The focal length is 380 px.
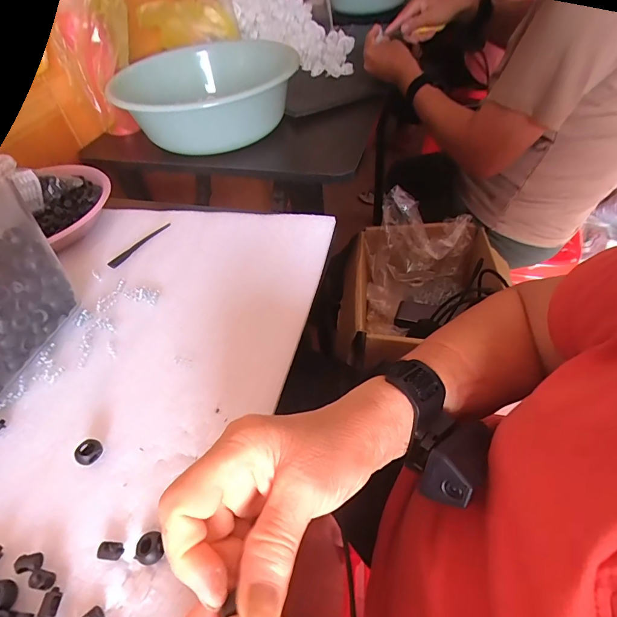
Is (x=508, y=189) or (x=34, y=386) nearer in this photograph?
(x=34, y=386)

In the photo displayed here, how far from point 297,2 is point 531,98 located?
21.51 inches

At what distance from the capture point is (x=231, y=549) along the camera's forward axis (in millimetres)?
197

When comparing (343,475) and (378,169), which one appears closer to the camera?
(343,475)

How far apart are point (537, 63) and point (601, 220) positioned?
131.2 centimetres

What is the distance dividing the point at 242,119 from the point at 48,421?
0.459 meters

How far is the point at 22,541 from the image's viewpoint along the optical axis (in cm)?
25.3

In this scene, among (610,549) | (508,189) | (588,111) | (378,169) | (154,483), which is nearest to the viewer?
(610,549)

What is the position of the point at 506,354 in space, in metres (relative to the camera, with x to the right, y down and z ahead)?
(0.153, 0.036, 0.295)

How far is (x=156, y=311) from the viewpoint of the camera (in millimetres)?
382

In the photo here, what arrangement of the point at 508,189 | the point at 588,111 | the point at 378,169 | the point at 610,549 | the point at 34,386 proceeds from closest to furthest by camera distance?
the point at 610,549, the point at 34,386, the point at 588,111, the point at 508,189, the point at 378,169

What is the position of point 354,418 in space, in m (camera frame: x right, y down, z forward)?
(0.027, 0.064, 0.221)

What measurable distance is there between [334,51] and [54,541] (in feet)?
2.924

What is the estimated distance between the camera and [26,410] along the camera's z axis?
31.8cm

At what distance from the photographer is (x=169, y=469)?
278mm

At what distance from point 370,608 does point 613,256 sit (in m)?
0.357

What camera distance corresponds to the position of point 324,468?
0.192 metres

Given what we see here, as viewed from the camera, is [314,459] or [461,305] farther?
[461,305]

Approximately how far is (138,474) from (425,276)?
1.866ft

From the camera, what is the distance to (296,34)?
840mm

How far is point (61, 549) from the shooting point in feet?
0.814

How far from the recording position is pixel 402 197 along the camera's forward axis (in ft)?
2.066

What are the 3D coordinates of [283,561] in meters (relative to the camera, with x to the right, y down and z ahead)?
(-0.011, 0.116, 0.174)
